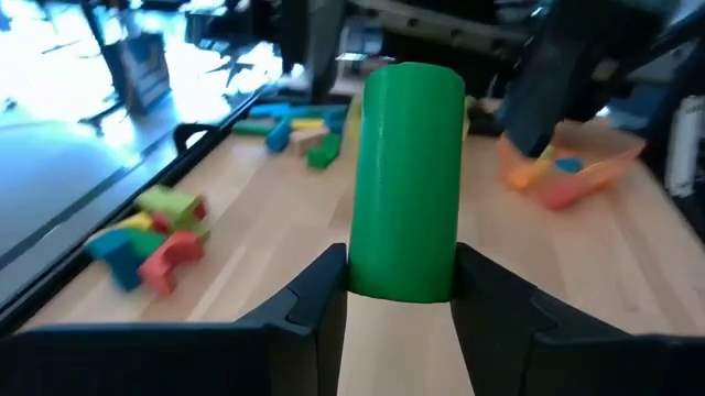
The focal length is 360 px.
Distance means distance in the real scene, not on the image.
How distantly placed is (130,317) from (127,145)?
2319 mm

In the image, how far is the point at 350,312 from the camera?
359 millimetres

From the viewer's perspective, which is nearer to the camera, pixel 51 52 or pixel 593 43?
pixel 593 43

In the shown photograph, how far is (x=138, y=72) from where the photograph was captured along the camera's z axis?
246.3 cm

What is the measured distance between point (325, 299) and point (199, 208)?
0.418 meters

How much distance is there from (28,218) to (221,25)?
1.794 meters

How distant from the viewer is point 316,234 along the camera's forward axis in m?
0.444

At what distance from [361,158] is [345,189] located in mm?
418

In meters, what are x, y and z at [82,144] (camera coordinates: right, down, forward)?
(-1.740, -0.363, 2.244)

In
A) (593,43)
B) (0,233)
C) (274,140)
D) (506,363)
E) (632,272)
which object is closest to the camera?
(506,363)

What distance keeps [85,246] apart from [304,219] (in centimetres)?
24.6

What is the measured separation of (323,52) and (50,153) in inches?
108.55

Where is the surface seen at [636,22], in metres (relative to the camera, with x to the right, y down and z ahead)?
(0.117, -0.075, 0.148)

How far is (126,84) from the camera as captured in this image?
2.457 meters

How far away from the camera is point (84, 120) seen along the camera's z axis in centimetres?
243.5

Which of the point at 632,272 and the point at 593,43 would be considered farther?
the point at 632,272

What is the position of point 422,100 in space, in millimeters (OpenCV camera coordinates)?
(17, -26, 93)

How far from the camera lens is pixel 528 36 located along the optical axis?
0.162 meters

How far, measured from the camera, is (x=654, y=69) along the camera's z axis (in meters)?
0.717

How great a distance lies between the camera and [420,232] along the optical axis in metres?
0.090

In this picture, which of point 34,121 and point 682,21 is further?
point 34,121

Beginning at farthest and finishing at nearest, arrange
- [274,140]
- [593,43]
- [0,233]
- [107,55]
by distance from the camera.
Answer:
1. [107,55]
2. [0,233]
3. [274,140]
4. [593,43]

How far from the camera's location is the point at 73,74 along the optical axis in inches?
120.16
